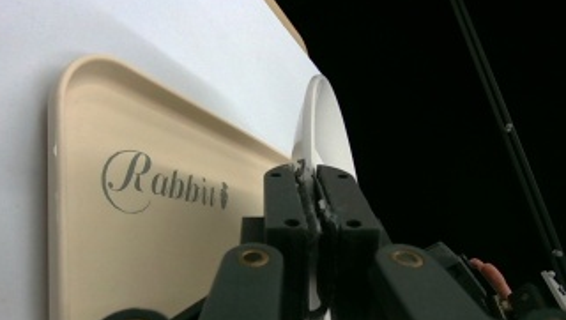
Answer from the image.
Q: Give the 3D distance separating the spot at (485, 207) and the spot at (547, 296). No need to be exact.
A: Straight line: 63 cm.
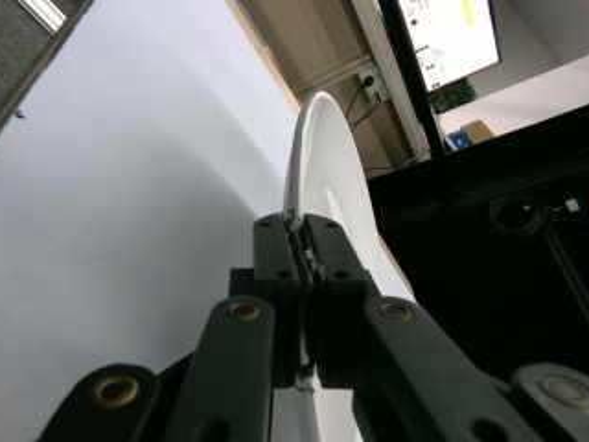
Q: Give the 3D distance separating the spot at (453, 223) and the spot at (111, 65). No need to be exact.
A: Straight line: 135 cm.
